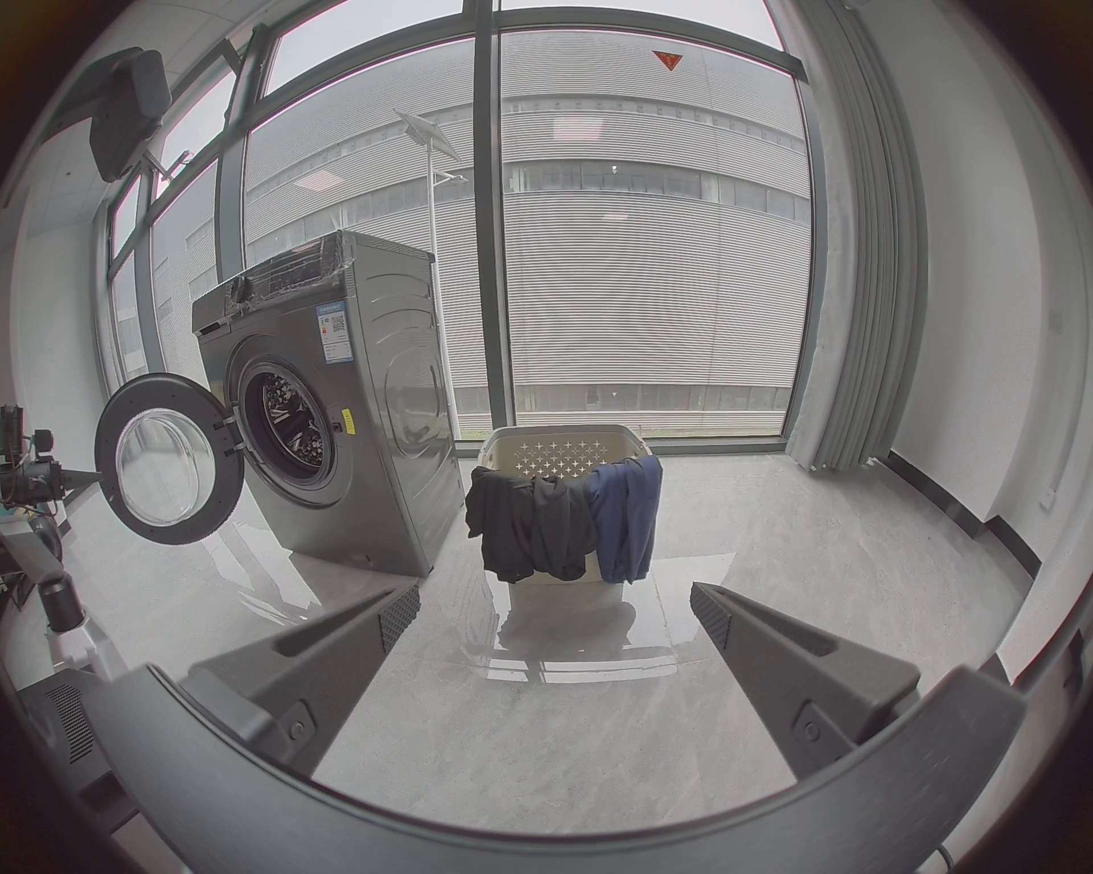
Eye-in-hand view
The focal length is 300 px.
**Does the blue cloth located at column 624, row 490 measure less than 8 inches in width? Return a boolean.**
true

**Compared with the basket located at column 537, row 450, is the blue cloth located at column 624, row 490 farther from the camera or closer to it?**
closer

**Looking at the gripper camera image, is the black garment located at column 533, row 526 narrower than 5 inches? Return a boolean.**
false

